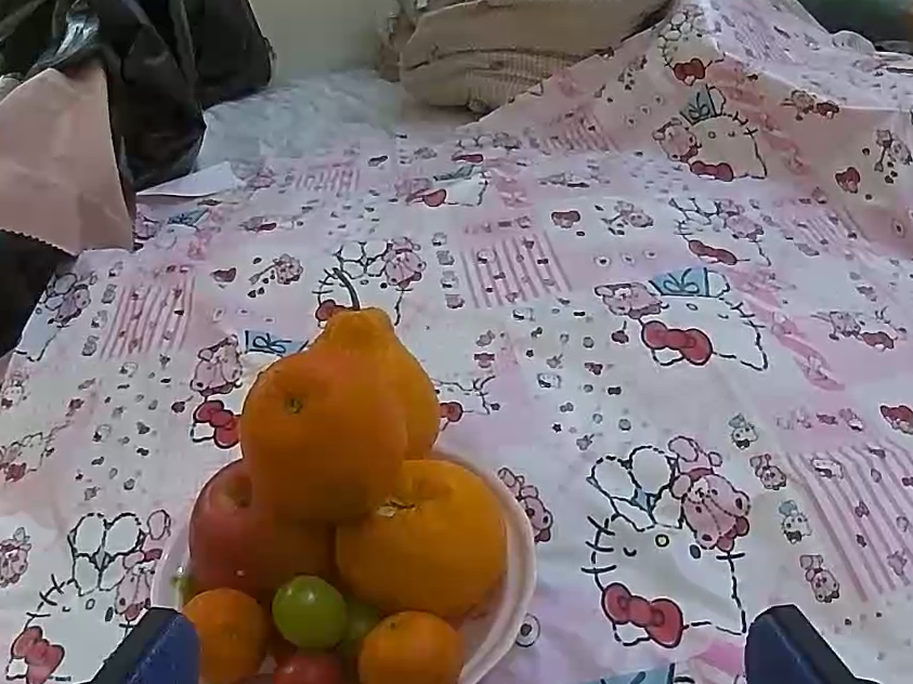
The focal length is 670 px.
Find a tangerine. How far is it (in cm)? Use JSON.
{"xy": [411, 658], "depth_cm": 26.0}
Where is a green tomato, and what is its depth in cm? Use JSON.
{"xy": [309, 609], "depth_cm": 27.5}
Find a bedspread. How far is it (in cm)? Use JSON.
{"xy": [771, 316], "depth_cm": 47.1}
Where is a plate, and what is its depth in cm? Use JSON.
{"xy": [488, 633], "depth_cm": 30.0}
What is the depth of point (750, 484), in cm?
35.7
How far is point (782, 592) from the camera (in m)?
0.310
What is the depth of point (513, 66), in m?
0.865
